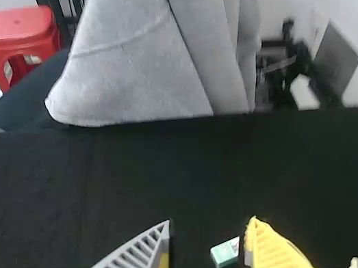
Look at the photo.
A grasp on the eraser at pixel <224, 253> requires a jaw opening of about 3 centimetres.
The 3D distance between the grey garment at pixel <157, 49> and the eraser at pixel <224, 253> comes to 22 centimetres.
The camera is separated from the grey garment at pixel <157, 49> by 33 centimetres.
